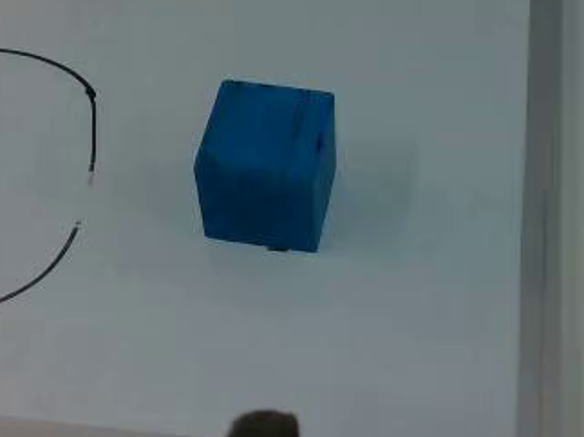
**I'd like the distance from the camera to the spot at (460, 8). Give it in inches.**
I'd say 22.1 in.

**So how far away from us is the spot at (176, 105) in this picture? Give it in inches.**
Estimated at 20.7 in.

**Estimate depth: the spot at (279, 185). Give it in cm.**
Around 43.3 cm.

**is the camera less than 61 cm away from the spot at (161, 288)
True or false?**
true

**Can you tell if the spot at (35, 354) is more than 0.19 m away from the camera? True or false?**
true

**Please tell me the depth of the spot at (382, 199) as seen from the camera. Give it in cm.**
It's roughly 48.4 cm from the lens.

